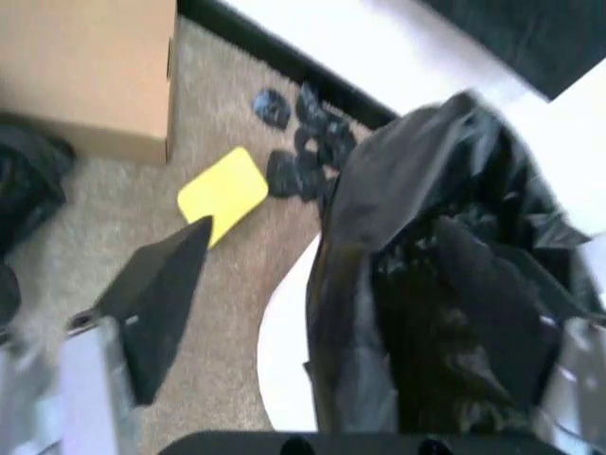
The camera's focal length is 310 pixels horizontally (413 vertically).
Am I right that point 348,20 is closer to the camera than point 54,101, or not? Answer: nope
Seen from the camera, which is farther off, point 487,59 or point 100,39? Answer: point 487,59
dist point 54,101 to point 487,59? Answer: 0.535 m
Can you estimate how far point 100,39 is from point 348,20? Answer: 0.316 m
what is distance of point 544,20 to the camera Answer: 0.352 m
